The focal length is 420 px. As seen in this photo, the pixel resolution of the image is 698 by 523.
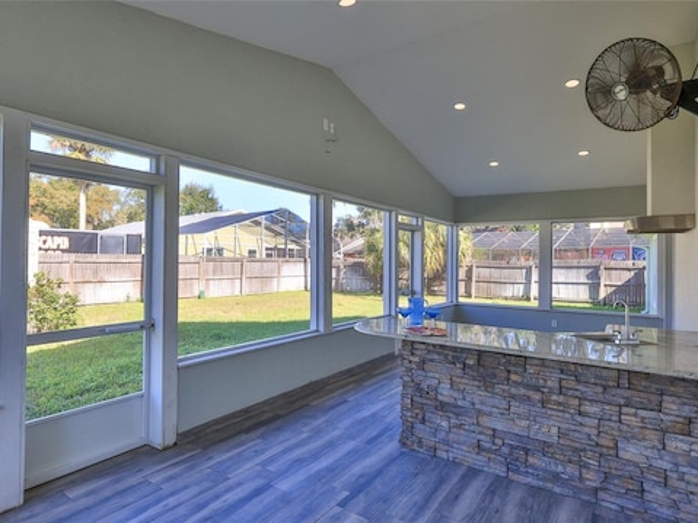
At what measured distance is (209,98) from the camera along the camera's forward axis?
3.51 meters

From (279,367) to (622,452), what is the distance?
9.51 ft

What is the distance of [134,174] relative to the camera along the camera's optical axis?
302 cm

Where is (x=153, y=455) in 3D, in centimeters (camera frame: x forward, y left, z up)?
(304, 146, -144)

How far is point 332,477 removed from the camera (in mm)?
2842

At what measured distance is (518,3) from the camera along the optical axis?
3697 mm

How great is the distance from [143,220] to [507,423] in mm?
3054

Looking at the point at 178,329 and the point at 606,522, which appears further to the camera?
the point at 178,329

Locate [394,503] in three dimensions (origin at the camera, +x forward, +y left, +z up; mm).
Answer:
(2572, -266, -1466)

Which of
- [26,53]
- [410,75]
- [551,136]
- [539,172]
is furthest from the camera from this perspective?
[539,172]

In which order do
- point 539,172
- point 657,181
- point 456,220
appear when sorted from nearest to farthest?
point 657,181 < point 539,172 < point 456,220

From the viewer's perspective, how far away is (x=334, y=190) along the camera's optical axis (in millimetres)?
5030

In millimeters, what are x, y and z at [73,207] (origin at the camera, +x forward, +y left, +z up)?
(2793, 1912, 374)

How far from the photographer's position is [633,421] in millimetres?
2597

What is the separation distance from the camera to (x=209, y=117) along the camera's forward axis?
11.5 feet

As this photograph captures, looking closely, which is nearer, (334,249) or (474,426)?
(474,426)

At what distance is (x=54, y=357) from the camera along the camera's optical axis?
106 inches

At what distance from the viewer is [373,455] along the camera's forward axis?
3.17 meters

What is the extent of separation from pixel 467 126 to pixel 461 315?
398 centimetres

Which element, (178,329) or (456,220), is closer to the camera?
(178,329)

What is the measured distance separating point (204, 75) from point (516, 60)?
3141mm

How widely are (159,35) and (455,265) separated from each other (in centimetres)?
669

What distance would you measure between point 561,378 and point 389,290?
366 centimetres
